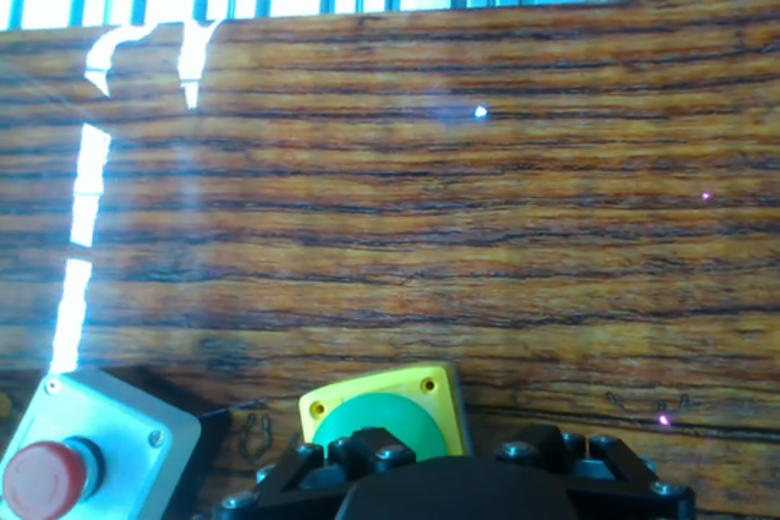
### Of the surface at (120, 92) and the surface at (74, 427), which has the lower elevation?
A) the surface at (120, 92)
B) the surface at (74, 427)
A

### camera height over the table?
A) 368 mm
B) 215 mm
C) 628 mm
A

